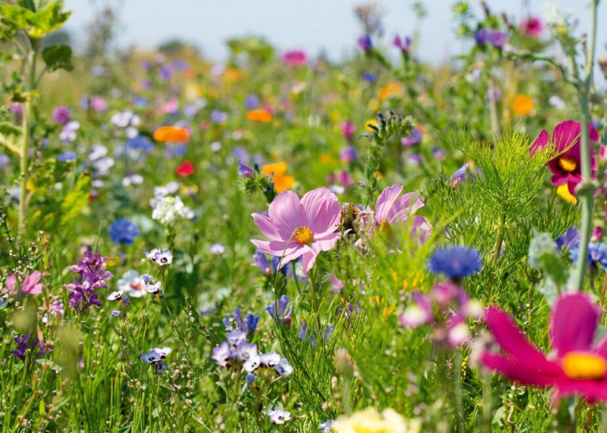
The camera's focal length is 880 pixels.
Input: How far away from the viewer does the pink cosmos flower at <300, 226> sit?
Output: 66.7cm
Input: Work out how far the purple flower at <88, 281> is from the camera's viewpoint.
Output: 65.9cm
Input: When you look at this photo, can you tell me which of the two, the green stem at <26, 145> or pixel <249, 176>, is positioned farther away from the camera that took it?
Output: The green stem at <26, 145>
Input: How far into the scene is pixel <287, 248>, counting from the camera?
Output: 66.4cm
